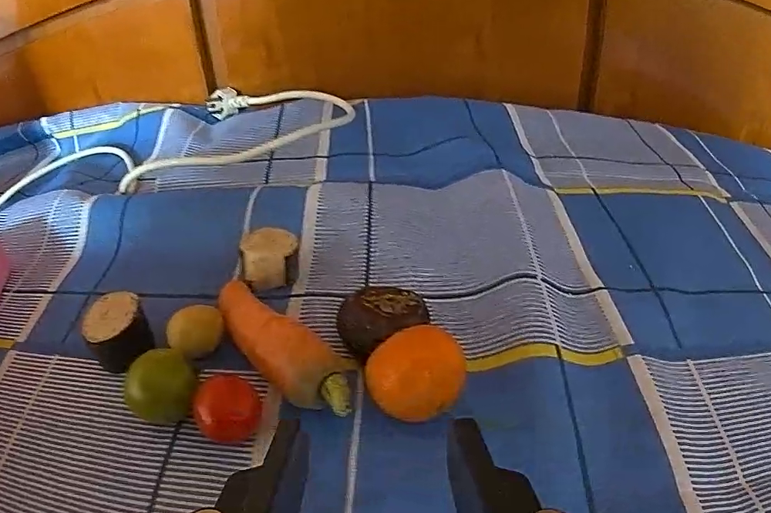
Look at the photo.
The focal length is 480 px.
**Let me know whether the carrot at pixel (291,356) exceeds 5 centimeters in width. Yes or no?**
no

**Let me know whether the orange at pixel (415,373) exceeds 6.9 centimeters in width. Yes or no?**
no

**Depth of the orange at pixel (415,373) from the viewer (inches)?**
It's about 7.0 inches away.

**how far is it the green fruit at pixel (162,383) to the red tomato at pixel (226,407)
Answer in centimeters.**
Around 3.1 centimeters.

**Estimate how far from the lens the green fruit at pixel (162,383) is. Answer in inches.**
Around 7.2 inches.

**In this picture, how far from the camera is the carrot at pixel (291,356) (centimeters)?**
About 19.2 centimeters.

